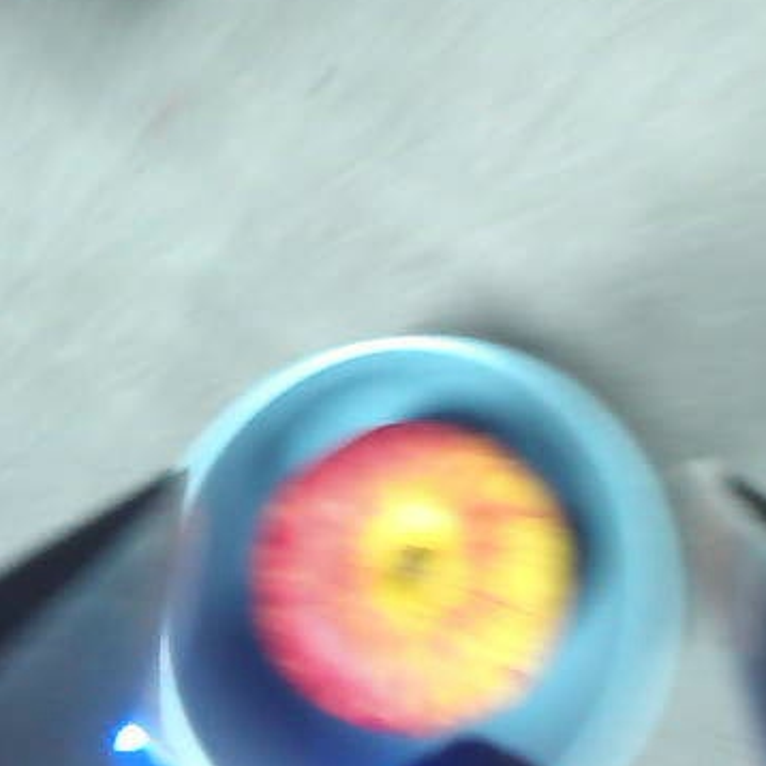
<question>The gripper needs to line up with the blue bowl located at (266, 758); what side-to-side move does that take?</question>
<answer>0.045 meters to the left or so.</answer>
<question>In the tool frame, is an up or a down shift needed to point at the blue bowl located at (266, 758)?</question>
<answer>Move down.</answer>
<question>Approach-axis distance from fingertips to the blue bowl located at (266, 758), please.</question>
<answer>0.061 meters or so.</answer>
